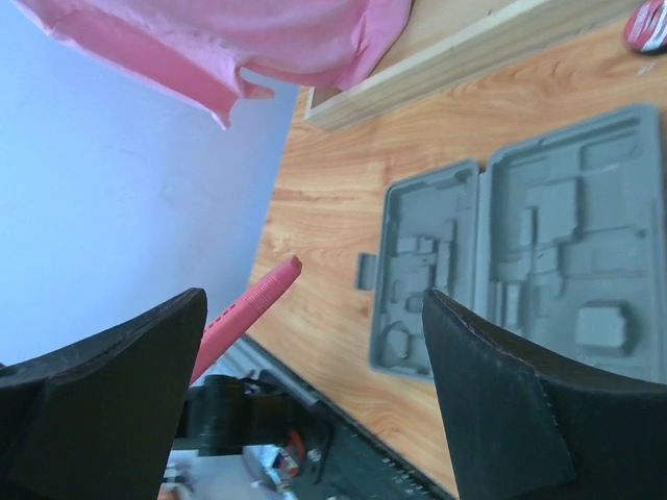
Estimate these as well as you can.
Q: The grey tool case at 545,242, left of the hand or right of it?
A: Should be right.
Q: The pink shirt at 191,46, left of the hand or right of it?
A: Should be left.
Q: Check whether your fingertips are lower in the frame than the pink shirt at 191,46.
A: Yes.
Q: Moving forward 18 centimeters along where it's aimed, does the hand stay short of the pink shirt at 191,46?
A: yes
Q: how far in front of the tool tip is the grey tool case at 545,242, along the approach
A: 4.5 inches forward.
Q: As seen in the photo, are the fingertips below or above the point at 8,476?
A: The fingertips appear above the point at 8,476 in the photo.
